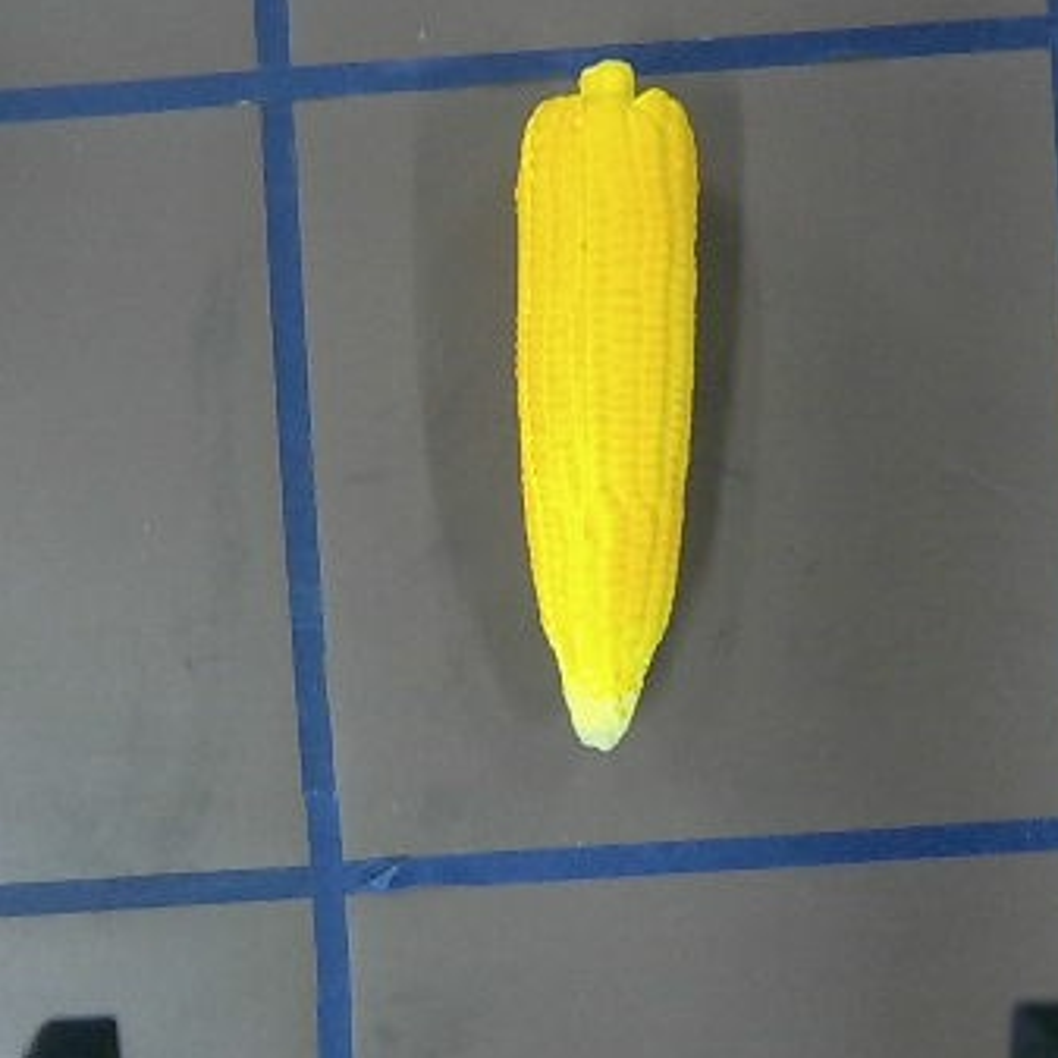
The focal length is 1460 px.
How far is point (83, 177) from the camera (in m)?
0.432
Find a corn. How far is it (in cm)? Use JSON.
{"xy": [607, 152], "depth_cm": 38.4}
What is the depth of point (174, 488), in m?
0.433
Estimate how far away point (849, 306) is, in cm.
42.9
